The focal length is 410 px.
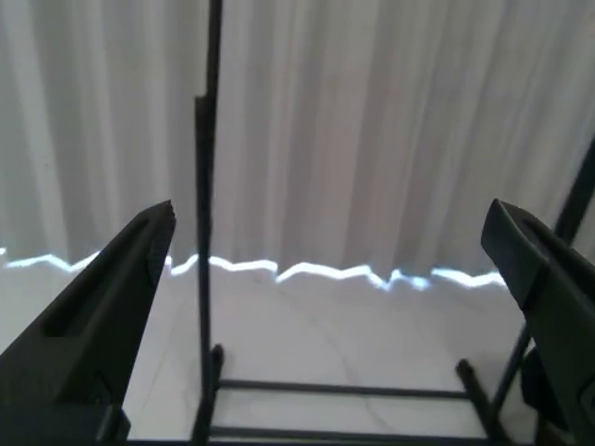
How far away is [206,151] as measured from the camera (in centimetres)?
65.8

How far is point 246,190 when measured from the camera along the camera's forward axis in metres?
1.278

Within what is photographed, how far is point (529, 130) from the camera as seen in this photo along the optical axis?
47.47 inches

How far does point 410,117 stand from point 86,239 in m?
1.123

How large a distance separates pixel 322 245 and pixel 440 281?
1.592 ft

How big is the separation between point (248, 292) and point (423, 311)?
1.968ft

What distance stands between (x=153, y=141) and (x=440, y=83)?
33.27 inches

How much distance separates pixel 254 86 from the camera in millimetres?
1124

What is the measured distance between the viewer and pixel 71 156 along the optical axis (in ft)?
4.045

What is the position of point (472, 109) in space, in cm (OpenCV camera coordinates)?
(50.5, -32.7, 116.4)

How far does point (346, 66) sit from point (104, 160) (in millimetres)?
774

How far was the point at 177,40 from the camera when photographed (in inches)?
42.05

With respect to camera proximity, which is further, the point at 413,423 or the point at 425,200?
the point at 425,200

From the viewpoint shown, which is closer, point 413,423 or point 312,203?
point 413,423

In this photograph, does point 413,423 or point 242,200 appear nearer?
point 413,423

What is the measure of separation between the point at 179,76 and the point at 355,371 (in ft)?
3.149

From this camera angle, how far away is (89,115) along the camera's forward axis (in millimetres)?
1178

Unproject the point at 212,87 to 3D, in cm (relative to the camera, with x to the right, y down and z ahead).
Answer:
(-13.0, -20.9, 62.4)

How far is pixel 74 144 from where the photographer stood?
3.994 ft

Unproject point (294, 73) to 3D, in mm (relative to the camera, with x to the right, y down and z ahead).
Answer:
(-8, -406, 1102)

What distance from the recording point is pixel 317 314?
132.7cm
